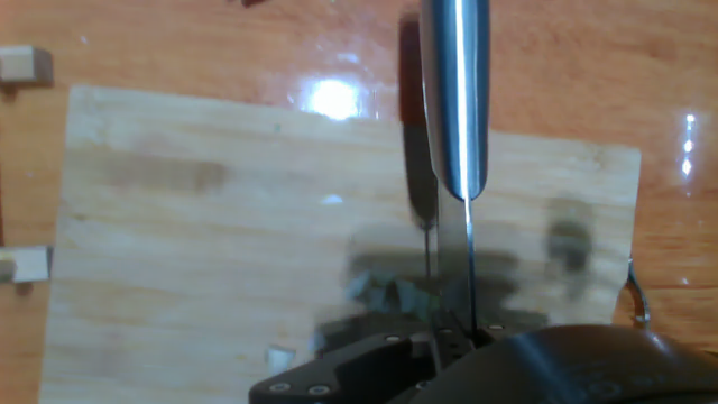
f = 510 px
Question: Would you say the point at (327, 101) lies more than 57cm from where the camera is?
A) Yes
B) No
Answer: B

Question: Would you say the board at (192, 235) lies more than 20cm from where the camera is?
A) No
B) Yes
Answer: B

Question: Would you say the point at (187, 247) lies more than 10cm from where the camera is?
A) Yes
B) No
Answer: A

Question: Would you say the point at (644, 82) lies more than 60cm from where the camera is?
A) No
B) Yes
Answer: A

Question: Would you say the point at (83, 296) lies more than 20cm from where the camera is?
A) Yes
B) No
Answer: A

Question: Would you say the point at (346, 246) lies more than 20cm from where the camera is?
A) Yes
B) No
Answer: A

